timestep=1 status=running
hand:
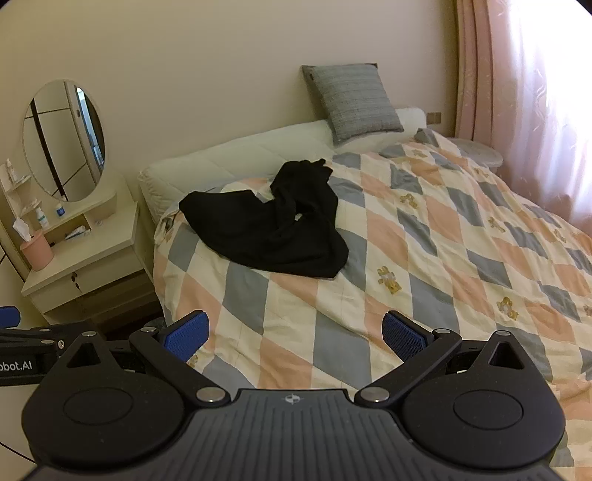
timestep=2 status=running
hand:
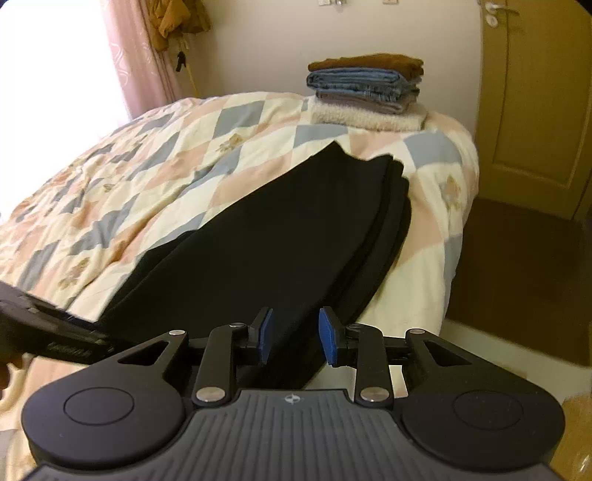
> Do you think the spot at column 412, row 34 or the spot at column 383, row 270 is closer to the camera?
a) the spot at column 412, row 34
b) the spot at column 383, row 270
b
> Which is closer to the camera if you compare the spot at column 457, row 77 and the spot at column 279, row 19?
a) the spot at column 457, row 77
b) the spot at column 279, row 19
a
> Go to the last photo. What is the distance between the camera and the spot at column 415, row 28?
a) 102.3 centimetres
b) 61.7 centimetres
a
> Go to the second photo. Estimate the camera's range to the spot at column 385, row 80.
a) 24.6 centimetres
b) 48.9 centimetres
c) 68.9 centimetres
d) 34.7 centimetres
b
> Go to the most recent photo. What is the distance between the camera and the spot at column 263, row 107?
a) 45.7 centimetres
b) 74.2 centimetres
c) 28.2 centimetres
b
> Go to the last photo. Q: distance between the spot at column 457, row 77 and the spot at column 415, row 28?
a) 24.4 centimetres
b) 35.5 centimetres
b
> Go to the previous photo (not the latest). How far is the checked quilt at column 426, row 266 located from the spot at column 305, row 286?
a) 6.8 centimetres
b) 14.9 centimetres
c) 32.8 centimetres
c
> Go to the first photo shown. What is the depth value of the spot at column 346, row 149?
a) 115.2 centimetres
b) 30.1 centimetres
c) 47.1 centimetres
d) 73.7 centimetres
a
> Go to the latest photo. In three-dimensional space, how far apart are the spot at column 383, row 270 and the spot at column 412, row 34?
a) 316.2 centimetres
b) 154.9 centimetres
b
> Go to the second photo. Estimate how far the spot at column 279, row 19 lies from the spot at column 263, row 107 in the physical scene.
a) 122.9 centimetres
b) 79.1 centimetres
a
